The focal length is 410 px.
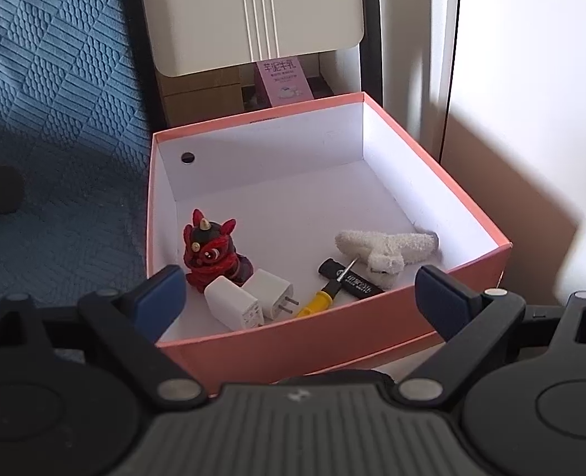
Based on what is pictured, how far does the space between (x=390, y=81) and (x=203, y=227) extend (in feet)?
1.845

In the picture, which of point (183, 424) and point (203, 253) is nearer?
point (183, 424)

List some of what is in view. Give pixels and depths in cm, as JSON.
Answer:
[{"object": "black stick", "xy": [353, 279], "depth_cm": 44.5}, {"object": "pink box", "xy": [450, 190], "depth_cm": 39.4}, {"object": "red figurine", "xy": [209, 251], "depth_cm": 41.1}, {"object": "pink carton", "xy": [284, 79], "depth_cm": 137.8}, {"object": "white fuzzy toy", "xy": [386, 246], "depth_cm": 44.0}, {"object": "blue textured cover", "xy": [28, 51], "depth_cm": 43.9}]

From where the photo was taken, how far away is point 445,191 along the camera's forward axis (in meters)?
0.407

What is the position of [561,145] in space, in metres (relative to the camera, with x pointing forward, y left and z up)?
(0.378, -0.300, 0.091)

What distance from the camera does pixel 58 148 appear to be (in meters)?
0.540

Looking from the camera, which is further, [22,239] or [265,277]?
[22,239]

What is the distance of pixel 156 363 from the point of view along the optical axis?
6.6 cm

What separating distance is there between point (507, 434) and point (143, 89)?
0.552 meters

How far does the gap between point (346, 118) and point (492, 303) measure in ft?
1.704

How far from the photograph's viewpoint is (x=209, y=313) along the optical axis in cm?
43.6

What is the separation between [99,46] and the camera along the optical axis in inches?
17.87

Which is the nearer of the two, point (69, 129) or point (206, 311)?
point (206, 311)

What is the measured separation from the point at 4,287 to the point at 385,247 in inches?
20.13

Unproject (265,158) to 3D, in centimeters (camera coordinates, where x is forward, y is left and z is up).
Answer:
(57.9, 3.9, 11.3)

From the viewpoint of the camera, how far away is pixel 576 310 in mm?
76

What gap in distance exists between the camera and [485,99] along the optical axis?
0.495m

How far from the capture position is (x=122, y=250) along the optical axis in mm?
521
